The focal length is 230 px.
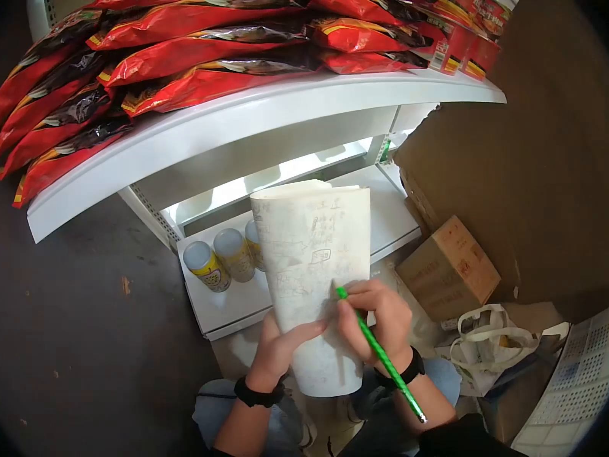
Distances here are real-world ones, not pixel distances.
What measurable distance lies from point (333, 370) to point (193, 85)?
0.349m

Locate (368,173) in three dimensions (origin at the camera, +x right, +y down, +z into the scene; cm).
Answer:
(26.8, -22.6, 92.7)

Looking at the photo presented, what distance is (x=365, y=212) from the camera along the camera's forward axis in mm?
213

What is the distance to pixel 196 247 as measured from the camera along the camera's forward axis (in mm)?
524

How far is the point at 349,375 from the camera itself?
273 mm

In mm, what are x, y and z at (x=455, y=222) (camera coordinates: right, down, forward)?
(476, -19, 626)

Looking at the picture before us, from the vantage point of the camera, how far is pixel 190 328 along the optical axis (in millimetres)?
551

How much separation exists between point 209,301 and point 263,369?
483mm

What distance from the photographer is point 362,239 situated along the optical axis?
0.731ft

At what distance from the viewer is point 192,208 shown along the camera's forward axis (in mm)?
822

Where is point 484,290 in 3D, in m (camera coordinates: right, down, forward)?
(0.542, 0.188, 0.531)

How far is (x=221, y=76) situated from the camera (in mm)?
158

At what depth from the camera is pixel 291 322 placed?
0.752ft

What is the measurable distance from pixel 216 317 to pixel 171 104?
614 mm

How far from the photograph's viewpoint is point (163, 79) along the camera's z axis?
0.161m
